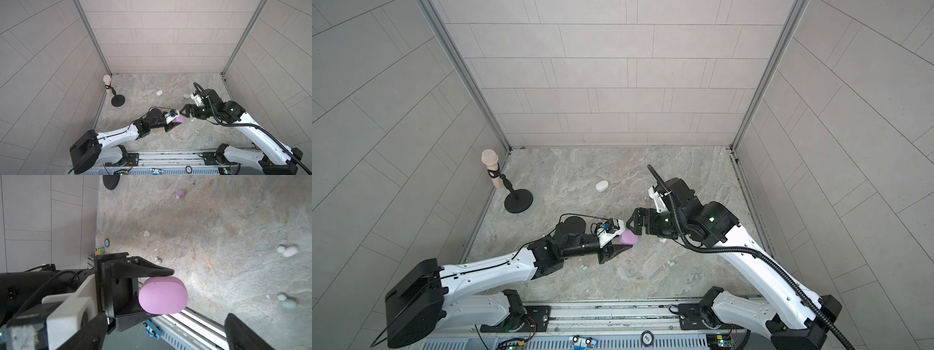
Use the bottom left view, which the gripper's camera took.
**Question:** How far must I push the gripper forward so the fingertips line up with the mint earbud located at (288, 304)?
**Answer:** 10 centimeters

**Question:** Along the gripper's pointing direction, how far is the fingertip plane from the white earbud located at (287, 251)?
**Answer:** 13 centimeters

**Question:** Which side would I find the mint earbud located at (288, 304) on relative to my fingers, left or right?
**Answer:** Right

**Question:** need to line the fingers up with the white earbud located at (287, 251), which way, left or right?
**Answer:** Right

